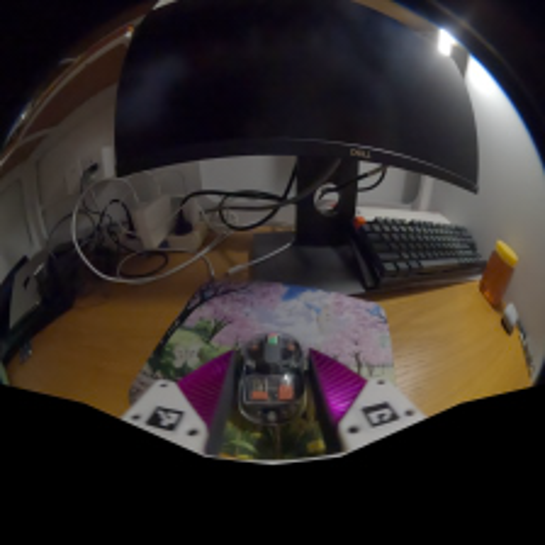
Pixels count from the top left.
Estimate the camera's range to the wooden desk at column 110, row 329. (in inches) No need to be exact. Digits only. 9
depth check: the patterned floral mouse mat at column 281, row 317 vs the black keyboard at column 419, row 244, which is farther black keyboard
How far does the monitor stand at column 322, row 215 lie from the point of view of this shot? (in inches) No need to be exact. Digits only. 14
